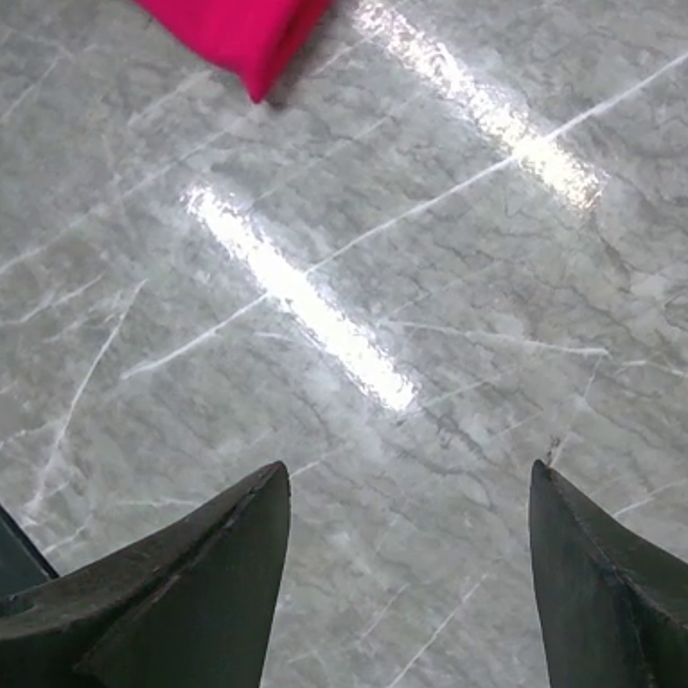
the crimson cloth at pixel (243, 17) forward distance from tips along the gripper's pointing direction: 224 mm.
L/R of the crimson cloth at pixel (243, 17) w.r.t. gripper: Left.
